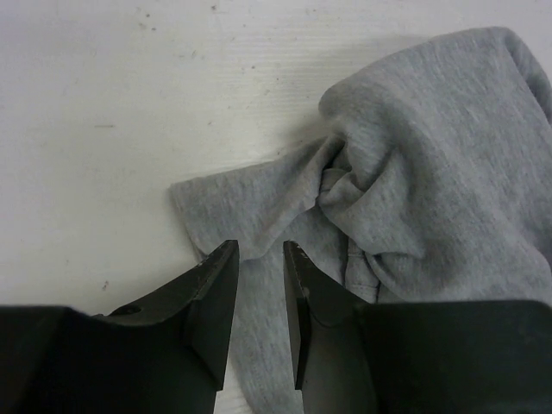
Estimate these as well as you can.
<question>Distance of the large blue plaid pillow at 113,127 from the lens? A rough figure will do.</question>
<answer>I can't see the large blue plaid pillow here.</answer>
<question>Where in the image can you see the shirt?</question>
<answer>414,172</answer>
<question>Looking at this photo, what's the depth of the spot at pixel 122,44? A rough figure will do.</question>
<answer>About 192 mm from the camera.</answer>
